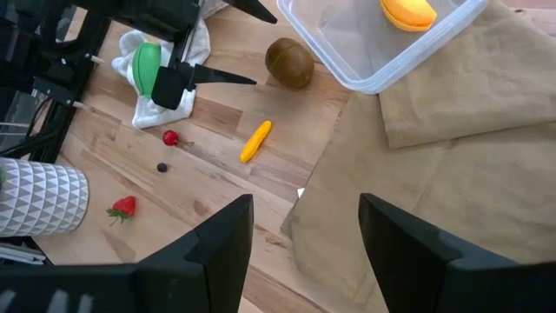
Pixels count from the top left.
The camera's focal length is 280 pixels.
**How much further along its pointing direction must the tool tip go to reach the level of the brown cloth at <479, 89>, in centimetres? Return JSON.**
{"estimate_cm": 18.7}

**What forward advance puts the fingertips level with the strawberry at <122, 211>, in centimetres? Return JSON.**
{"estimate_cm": 29.9}

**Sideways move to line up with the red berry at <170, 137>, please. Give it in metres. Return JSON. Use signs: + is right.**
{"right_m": -0.188}

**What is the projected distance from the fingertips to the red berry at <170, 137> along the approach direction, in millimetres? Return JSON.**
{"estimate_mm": 331}

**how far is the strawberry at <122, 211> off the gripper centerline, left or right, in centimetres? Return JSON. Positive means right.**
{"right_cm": -27.1}

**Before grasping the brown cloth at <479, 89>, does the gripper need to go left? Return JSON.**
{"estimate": false}

